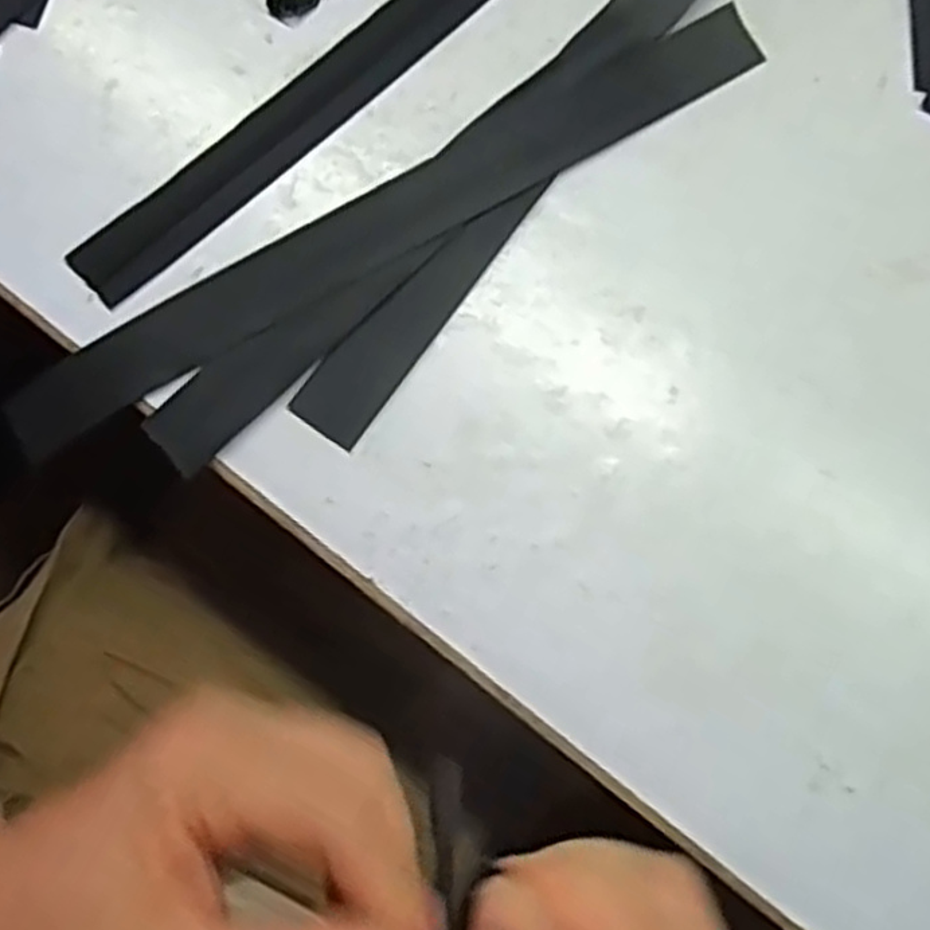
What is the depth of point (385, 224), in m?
0.410
